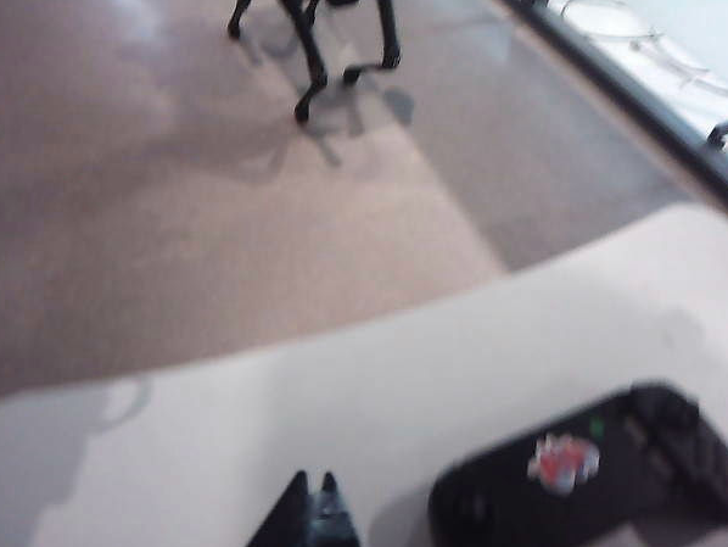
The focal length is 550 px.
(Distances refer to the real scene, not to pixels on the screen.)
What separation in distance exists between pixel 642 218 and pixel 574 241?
8.95 inches

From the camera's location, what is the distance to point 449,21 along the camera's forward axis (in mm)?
2070

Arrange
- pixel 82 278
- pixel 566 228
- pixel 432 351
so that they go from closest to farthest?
1. pixel 432 351
2. pixel 82 278
3. pixel 566 228

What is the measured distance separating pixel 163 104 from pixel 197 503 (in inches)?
62.37

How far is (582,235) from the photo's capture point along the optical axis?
146.5cm

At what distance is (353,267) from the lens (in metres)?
1.37

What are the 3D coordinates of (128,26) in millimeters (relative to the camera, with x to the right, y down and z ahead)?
(-829, -871, 1956)

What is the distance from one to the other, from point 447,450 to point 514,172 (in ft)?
4.32

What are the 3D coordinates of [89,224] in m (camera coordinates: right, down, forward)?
(-0.701, -0.125, 1.421)

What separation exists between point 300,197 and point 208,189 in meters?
0.25

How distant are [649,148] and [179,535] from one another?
174.4 cm

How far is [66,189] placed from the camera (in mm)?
1491

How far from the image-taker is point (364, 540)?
0.37 metres

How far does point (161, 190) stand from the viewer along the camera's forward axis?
1499mm

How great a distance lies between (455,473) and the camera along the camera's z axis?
0.36 meters

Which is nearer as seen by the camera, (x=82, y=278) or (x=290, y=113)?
(x=82, y=278)

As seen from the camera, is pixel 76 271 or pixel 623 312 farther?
pixel 76 271

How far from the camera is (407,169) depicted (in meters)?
1.58

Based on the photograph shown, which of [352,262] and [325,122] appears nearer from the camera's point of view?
[352,262]

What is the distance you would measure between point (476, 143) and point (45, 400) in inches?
57.65

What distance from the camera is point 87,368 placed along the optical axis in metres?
1.19

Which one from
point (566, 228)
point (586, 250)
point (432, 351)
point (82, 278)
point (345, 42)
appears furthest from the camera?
point (345, 42)

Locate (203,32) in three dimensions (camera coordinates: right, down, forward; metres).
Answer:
(-0.564, -0.850, 1.955)
